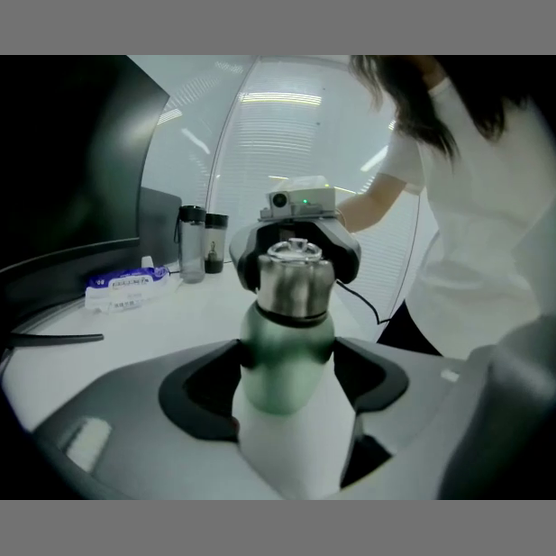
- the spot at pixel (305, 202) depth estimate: 154 mm.
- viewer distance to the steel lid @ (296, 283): 73 mm.
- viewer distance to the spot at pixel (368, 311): 681 mm.
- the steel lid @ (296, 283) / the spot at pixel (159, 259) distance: 499 mm.
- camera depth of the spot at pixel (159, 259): 366 mm.
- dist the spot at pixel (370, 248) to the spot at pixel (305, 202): 627 mm.
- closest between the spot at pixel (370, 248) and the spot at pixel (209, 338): The spot at pixel (209, 338).
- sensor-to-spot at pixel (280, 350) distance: 81 mm.
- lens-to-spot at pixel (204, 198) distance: 572 mm.
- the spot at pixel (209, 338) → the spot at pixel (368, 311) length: 805 mm.
